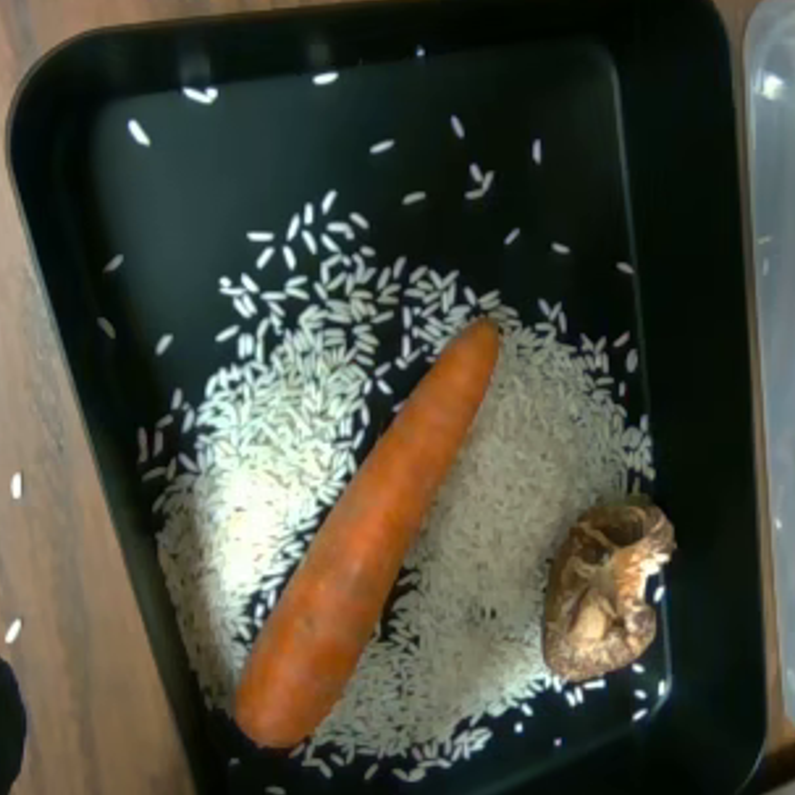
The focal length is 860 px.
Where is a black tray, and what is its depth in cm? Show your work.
Location: (581, 64)
Edge pixels: (100, 470), (750, 403)
Size in the image = sqrt((750 - 100)^2 + (470 - 403)^2) = 653 px
True size: about 19.1 cm
Distance from the camera = focal length * true size / size in the image = 860 * 19.1 / 653 = 25.2 cm
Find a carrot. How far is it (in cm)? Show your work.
Location: (318, 631)
Edge pixels: (260, 744), (469, 327)
Size in the image = sqrt((469 - 260)^2 + (744 - 327)^2) = 466 px
True size: about 13.2 cm
Distance from the camera = focal length * true size / size in the image = 860 * 13.2 / 466 = 24.4 cm
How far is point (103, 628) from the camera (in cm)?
23.8
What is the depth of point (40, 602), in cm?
23.0
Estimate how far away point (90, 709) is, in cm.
24.1
